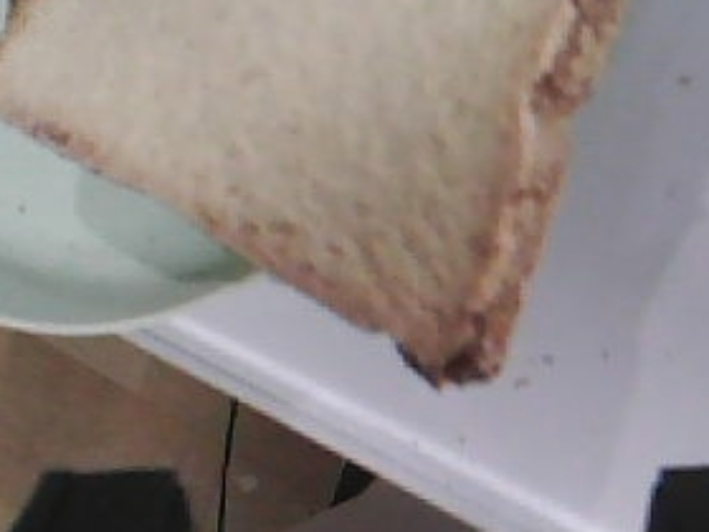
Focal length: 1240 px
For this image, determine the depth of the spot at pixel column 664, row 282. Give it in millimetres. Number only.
203
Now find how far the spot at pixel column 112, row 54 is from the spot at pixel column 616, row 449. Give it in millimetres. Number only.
107
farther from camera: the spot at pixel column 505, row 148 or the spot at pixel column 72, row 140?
spot at pixel column 72, row 140
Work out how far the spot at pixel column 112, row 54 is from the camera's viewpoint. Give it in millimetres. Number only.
209
